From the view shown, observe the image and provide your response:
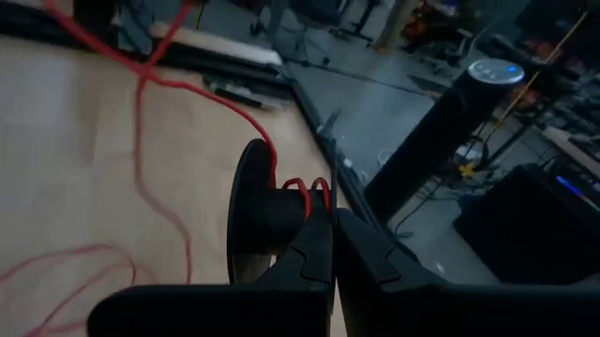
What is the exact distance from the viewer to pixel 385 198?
105.0 cm

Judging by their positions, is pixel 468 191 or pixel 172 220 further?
pixel 468 191

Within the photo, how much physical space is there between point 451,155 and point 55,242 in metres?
0.934

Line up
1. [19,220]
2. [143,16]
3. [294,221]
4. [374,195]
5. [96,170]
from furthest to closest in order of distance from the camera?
[374,195], [143,16], [96,170], [19,220], [294,221]

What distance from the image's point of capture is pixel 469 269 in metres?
1.759

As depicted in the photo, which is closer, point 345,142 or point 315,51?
point 345,142

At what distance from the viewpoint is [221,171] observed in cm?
42.3

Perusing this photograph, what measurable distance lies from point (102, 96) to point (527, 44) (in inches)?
103.10

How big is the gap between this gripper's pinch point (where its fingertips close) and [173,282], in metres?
0.246

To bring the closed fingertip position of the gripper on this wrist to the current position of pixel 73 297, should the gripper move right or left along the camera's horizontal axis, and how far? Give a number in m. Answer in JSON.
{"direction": "left", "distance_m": 0.203}

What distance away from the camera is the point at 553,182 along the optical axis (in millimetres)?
1679

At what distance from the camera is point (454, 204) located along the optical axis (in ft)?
7.277

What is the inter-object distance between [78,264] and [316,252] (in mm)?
293

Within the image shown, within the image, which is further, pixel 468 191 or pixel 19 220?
pixel 468 191

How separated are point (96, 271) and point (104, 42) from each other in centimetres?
39.0

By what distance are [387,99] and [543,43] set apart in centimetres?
143.5

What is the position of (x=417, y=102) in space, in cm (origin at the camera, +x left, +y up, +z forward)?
(-135.7, 79.8, 358.3)

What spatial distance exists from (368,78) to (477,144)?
1499mm

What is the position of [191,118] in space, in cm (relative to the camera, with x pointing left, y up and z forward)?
(17.3, 8.1, 47.5)

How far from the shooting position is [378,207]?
1078 mm

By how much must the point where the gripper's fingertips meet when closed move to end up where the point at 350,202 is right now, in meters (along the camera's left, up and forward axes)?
(-0.065, -0.033, 0.373)

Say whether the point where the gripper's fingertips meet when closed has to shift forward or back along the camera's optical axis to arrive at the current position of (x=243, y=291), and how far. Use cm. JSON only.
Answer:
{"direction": "back", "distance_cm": 7.4}

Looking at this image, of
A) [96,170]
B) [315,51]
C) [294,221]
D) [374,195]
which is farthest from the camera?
[315,51]

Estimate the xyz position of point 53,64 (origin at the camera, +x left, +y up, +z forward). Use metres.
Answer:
(0.360, 0.154, 0.436)

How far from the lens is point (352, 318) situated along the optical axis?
0.078 meters

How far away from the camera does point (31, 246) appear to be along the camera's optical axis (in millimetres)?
266

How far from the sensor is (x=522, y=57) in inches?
80.28
